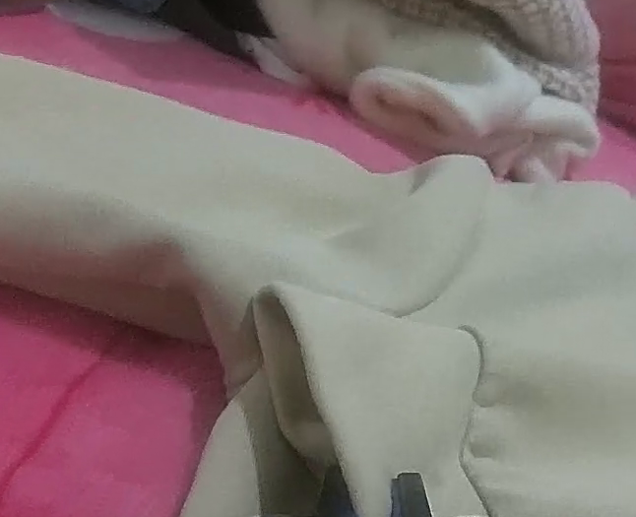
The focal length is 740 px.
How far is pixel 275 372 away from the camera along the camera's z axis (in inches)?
5.85

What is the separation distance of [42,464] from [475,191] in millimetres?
213

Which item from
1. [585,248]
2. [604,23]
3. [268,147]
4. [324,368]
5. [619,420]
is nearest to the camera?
[324,368]

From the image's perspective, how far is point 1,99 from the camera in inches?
8.94

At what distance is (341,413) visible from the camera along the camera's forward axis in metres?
0.135

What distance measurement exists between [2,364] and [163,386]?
0.040 metres

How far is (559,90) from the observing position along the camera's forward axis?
1.511ft

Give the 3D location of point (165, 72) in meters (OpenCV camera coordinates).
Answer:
(-0.077, -0.095, 0.361)

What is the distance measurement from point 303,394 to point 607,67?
0.607 m

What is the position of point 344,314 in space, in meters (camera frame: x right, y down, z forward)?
(0.006, 0.012, 0.157)

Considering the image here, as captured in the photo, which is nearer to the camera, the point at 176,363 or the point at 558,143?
the point at 176,363

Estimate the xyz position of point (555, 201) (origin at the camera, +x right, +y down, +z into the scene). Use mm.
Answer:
(114, -29, 342)

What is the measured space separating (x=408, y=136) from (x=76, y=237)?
0.270 m

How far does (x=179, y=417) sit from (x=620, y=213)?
0.275 metres

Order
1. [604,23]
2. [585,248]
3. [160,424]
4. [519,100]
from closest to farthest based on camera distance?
[160,424] → [585,248] → [519,100] → [604,23]

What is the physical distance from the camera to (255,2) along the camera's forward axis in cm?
41.2

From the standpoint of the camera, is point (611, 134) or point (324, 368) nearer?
point (324, 368)

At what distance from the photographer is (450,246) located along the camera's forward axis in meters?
0.254

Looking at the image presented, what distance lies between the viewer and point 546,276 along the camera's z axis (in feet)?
0.945

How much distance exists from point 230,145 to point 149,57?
0.430ft

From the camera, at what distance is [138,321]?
0.182 m

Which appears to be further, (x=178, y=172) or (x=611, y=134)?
(x=611, y=134)

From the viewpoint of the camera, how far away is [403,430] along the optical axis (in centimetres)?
14.6
